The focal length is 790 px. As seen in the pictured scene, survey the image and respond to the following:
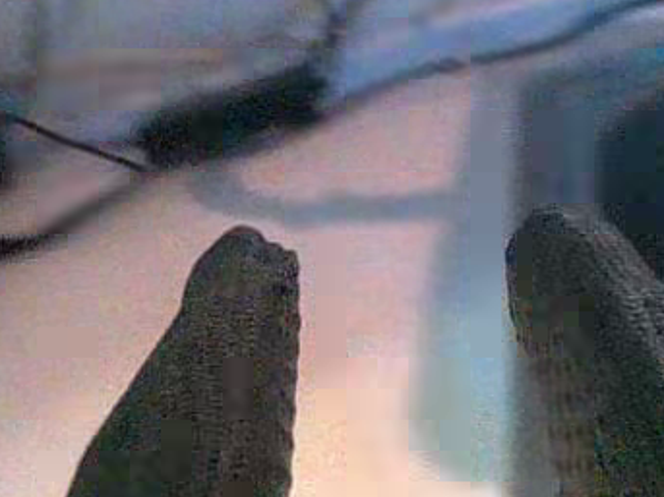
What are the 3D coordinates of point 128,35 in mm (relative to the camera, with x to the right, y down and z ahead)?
(-148, -154, 565)

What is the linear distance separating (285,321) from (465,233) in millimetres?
249

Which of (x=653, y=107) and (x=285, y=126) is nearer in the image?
(x=653, y=107)

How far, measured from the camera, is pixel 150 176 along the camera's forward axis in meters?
0.521

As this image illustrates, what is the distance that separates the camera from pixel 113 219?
18.78 inches

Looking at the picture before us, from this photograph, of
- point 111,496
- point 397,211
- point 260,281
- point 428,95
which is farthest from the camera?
point 428,95

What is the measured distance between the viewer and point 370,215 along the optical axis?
1.239ft

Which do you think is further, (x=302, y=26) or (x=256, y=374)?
(x=302, y=26)

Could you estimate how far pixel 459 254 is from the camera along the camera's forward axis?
0.318 meters

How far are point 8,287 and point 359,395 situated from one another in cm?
26.3

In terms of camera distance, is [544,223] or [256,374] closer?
[256,374]

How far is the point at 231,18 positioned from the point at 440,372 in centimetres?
36.3

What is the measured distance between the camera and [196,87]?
0.566 meters

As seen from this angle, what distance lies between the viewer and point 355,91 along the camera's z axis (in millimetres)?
538

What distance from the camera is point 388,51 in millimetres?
529

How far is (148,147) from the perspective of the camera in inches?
21.32

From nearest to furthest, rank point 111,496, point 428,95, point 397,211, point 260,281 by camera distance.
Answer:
point 111,496, point 260,281, point 397,211, point 428,95

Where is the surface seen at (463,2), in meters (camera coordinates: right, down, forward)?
(0.087, -0.162, 0.507)

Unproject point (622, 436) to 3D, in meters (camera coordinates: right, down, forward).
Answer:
(0.025, 0.016, 0.068)

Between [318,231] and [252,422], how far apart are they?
310 mm

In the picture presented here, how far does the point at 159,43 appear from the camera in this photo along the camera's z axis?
561 mm

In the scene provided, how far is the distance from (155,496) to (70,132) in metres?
0.584

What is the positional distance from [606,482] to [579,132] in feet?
1.140
